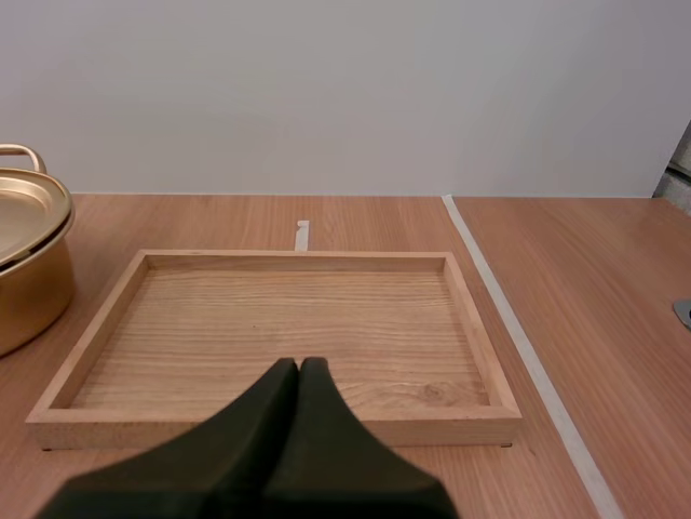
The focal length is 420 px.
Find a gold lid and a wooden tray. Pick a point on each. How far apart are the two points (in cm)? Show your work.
Gold lid: pixel (35, 200), depth: about 30.6 cm
Wooden tray: pixel (192, 323), depth: about 29.9 cm
Gap across the image: about 14.9 cm
Depth gap = 30.6 - 29.9 = 0.7 cm
Straight-line distance = sqrt(gap across the image^2 + depth gap^2) = sqrt(14.9^2 + 0.7^2) = 14.9 cm
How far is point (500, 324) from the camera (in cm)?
32.0
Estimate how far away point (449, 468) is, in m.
0.226
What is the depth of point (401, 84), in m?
0.417
